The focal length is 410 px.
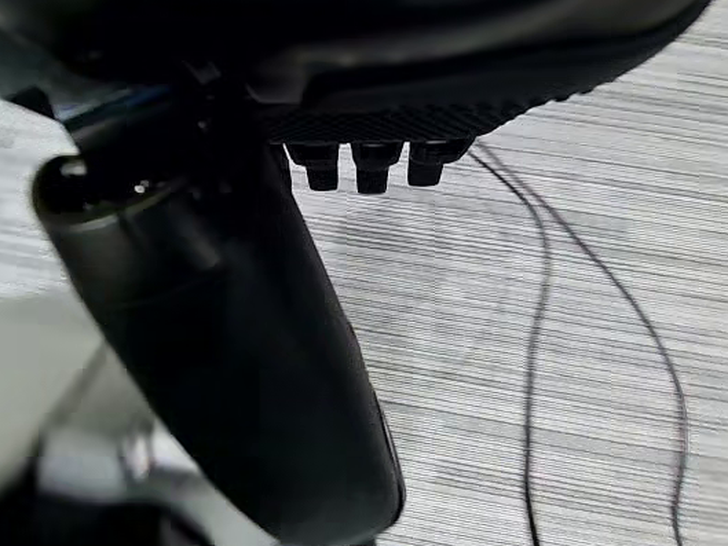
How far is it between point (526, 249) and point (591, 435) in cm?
27.4

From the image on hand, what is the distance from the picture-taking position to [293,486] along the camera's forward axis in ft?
0.290

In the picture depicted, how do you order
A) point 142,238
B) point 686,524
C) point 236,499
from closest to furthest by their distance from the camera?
1. point 142,238
2. point 236,499
3. point 686,524

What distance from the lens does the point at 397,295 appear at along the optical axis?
617 millimetres

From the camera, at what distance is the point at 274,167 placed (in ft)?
0.212

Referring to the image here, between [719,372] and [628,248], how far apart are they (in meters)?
0.206

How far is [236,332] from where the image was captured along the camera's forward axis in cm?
6.4

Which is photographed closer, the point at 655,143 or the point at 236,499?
the point at 236,499

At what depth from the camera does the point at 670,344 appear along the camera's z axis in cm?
60.2

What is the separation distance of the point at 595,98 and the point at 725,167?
0.690 feet

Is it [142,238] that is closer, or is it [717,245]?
[142,238]

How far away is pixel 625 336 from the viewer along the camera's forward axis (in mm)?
605

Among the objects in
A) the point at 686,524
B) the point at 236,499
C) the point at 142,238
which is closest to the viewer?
the point at 142,238

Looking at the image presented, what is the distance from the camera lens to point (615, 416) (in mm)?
601

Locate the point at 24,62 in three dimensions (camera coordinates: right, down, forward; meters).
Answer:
(-0.042, -0.026, 0.050)

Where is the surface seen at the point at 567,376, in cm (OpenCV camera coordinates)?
(28.6, 14.5, 60.0)

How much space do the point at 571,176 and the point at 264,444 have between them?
0.665m

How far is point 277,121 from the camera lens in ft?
0.227

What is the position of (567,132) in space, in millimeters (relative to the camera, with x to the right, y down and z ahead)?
(305, -211, 640)

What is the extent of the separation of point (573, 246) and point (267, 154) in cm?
64.1

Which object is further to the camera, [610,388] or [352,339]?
[610,388]

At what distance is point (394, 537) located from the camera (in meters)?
0.578

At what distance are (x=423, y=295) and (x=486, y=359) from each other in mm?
127
